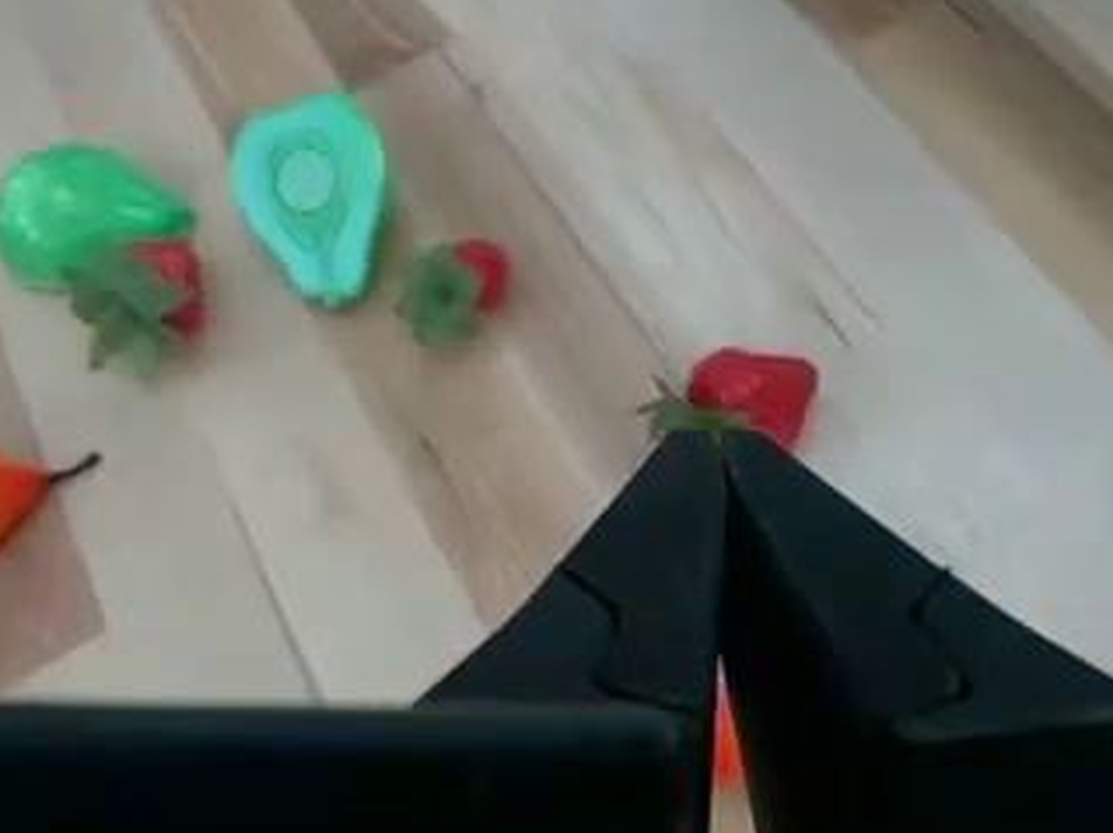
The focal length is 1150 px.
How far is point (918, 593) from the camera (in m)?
0.072
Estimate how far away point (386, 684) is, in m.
0.289
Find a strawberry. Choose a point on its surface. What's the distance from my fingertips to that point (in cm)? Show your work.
Where the fingertips would meet: pixel (724, 480), depth ~ 10.9 cm
Strawberry: pixel (456, 278), depth ~ 31.7 cm
Ahead = object depth - fingertip depth = 31.7 - 10.9 = 20.8 cm
Right of the fingertips ~ -5.4 cm
Down from the fingertips ~ -2.1 cm
Distance = sqrt(ahead**2 + right**2 + down**2) = sqrt(20.8**2 + (-5.4)**2 + (-2.1)**2) = 21.6 cm
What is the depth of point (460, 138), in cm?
36.0
